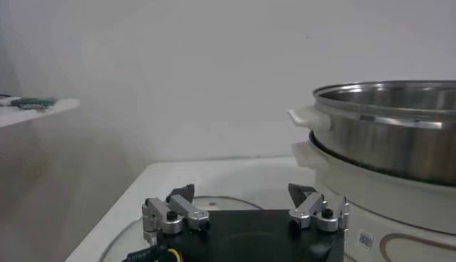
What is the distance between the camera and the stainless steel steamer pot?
Looking through the camera, the stainless steel steamer pot is about 9.2 inches away.

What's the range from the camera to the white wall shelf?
The range from the camera to the white wall shelf is 15.8 inches.

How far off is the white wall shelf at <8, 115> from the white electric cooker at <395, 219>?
The distance from the white electric cooker at <395, 219> to the white wall shelf at <8, 115> is 23.6 inches.

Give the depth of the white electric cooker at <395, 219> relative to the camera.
From the viewpoint of this photo, the white electric cooker at <395, 219> is 10.4 inches away.

